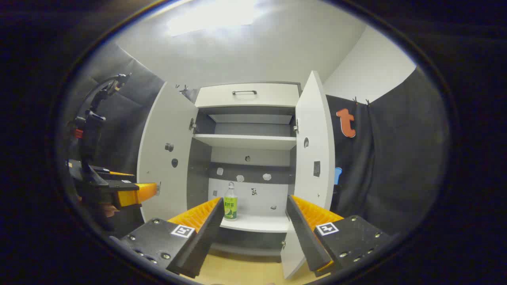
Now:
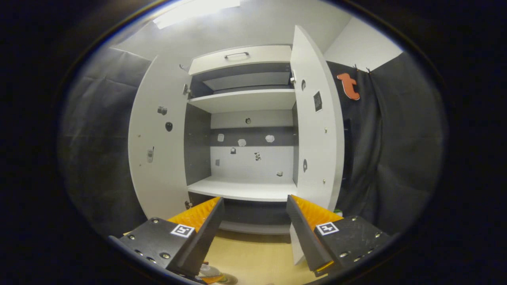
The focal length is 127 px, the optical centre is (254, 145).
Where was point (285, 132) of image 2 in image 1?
[282, 172]
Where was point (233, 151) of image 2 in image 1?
[231, 185]
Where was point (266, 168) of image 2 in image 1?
[261, 202]
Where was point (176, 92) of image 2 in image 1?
[182, 126]
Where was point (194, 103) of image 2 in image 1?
[198, 138]
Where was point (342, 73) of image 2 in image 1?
[341, 108]
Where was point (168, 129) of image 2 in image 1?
[174, 165]
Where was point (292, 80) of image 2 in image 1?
[295, 128]
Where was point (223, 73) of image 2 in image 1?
[229, 110]
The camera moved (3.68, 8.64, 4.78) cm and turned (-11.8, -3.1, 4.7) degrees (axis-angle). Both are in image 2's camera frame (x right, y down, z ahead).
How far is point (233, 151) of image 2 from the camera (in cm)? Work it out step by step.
Match in image 1: (231, 185)
Lens distortion: too large to triangulate
Estimated depth ≈ 73.9 cm
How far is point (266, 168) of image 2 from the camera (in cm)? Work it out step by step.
Match in image 1: (261, 202)
Lens distortion: too large to triangulate
Estimated depth ≈ 70.7 cm
